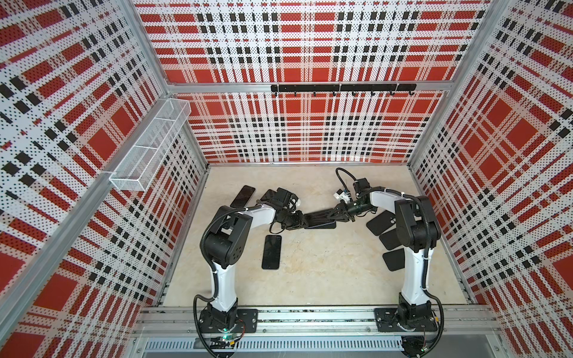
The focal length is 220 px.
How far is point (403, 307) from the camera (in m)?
0.667
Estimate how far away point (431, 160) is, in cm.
110.8
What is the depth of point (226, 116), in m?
1.039
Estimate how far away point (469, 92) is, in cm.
85.4
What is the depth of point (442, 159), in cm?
101.6
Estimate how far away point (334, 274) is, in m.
0.853
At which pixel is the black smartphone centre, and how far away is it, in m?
(271, 260), 0.883 m
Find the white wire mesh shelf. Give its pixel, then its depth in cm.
(135, 172), 69.2 cm
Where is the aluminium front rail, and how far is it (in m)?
(302, 329), 0.742 m
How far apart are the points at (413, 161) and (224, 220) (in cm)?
108.8
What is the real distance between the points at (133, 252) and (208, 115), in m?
0.646
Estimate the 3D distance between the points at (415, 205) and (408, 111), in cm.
59.8
